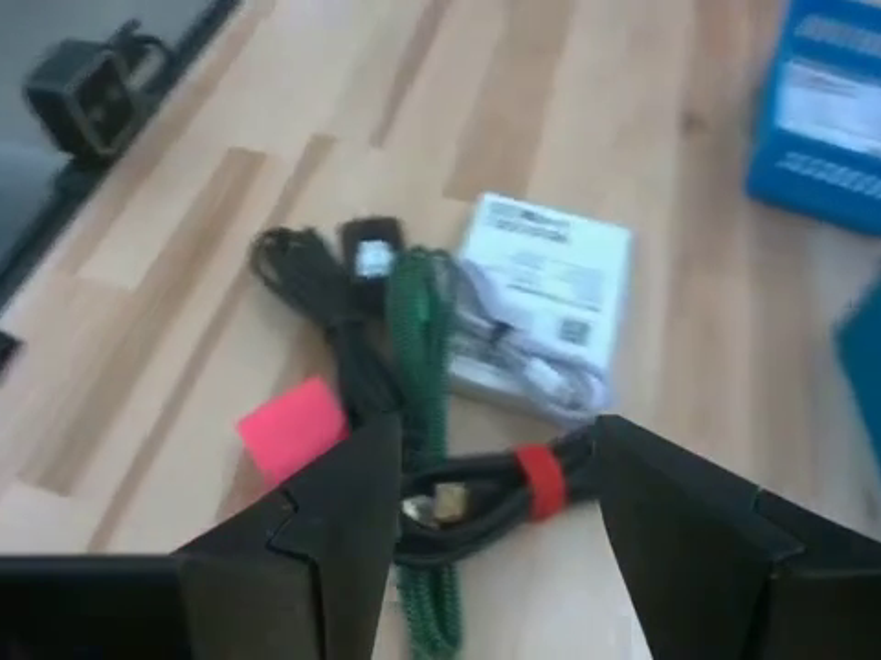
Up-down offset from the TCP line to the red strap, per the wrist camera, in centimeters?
That's 7.1 cm down, gripper frame.
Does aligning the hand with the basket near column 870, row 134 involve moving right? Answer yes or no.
yes
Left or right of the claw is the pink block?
The answer is left.
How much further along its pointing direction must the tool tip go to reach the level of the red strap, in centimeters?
I'd say 10.5 cm.
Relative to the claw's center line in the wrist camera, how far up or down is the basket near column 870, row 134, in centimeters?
You need 4.1 cm up.
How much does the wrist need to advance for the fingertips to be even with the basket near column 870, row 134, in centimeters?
Around 31.8 cm forward.
